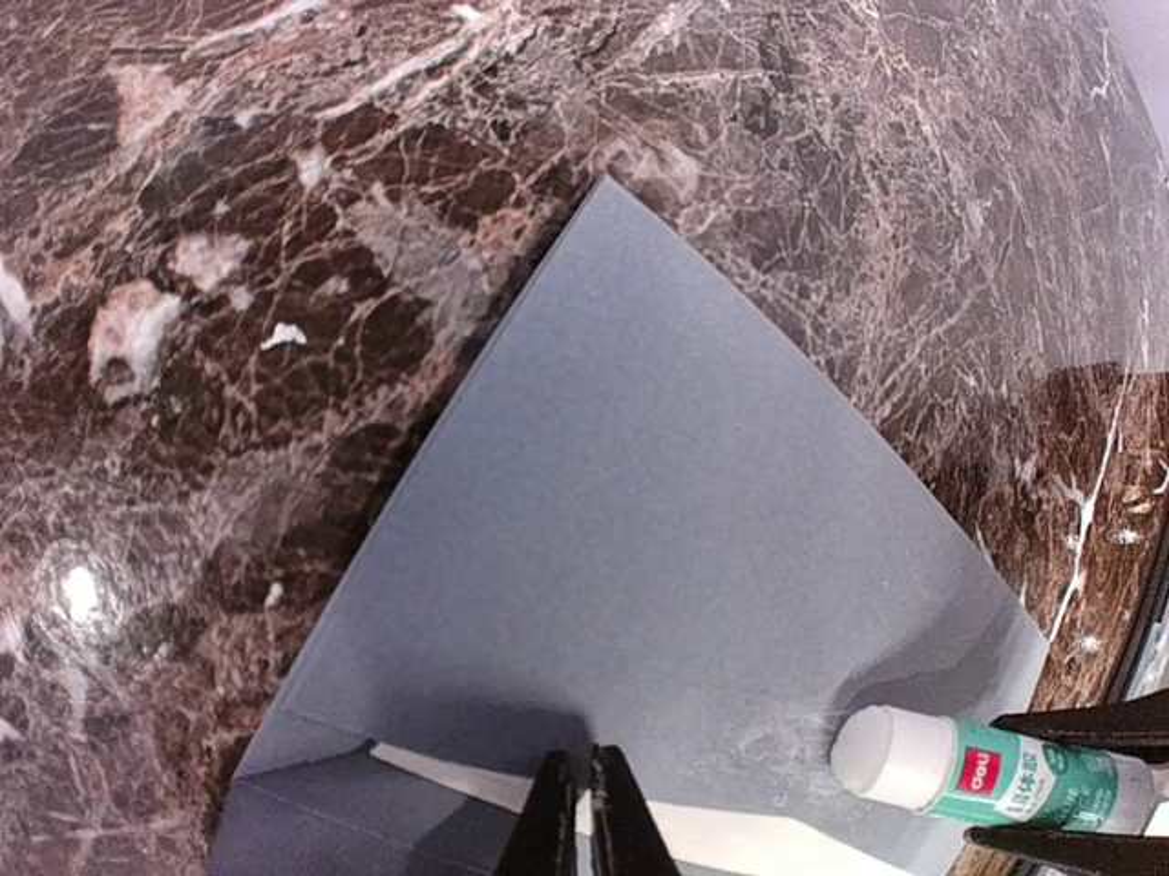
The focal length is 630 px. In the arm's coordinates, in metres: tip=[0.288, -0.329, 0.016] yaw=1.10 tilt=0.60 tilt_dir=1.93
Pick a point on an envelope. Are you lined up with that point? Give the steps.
Envelope: at (651, 546)
Going straight down, the gripper lands at: (572, 761)
Error right in the picture ≈ 0.015 m
Error up in the picture ≈ 0.037 m
Picture right, in the arm's axes = (cos(yaw), sin(yaw)) = (cos(1.10), sin(1.10)) = (0.454, 0.891)
Picture up, in the arm's axes = (-sin(yaw), cos(yaw)) = (-0.891, 0.454)
Move = error right × picture right + error up × picture up = 0.015 × (0.454, 0.891) + 0.037 × (-0.891, 0.454) = (-0.026, 0.030) m
Target = tip + move = (0.288, -0.329) + (-0.026, 0.030) = (0.262, -0.299) m
Length of the move = √((-0.026)² + 0.030²) = 0.040 m
Lined up (within 0.02 m)? 0.040 ≥ 0.02, so no
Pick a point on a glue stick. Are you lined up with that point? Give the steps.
Glue stick: at (947, 767)
Going straight down, the gripper lands at: (572, 761)
Error right in the picture ≈ 0.071 m
Error up in the picture ≈ -0.014 m
Picture right, in the arm's axes = (cos(yaw), sin(yaw)) = (cos(1.10), sin(1.10)) = (0.454, 0.891)
Picture up, in the arm's axes = (-sin(yaw), cos(yaw)) = (-0.891, 0.454)
Move = error right × picture right + error up × picture up = 0.071 × (0.454, 0.891) + (-0.014) × (-0.891, 0.454) = (0.045, 0.057) m
Target = tip + move = (0.288, -0.329) + (0.045, 0.057) = (0.333, -0.272) m
Length of the move = √(0.045² + 0.057²) = 0.073 m
Lined up (within 0.02 m)? 0.073 ≥ 0.02, so no
